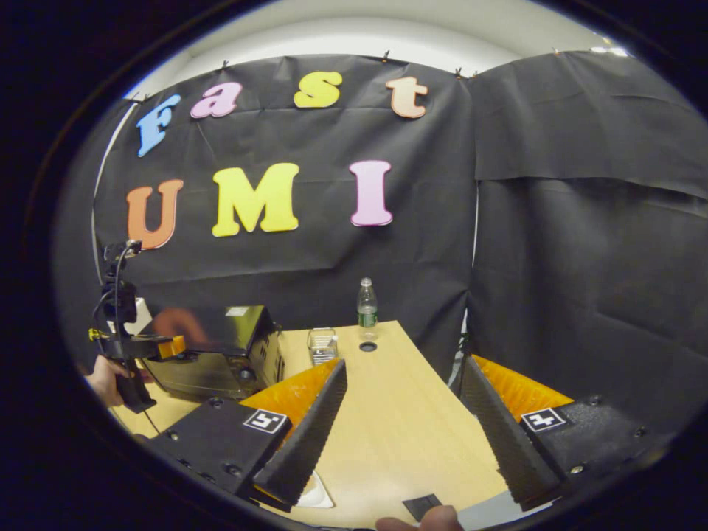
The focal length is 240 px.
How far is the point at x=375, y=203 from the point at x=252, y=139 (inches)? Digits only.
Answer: 24.8
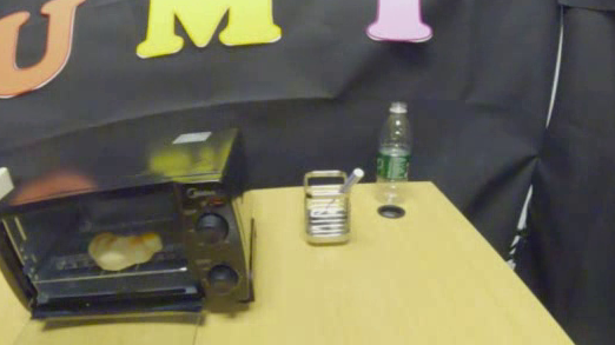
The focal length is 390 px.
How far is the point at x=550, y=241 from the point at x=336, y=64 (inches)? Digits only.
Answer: 32.9
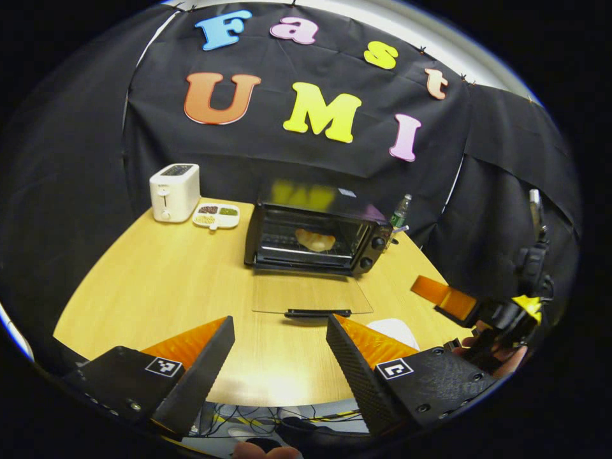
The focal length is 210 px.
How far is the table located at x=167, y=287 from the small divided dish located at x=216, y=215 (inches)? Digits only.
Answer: 12.5
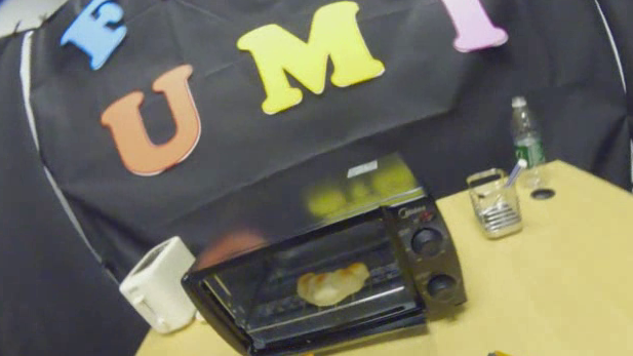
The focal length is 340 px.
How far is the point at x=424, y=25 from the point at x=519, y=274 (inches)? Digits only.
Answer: 31.4
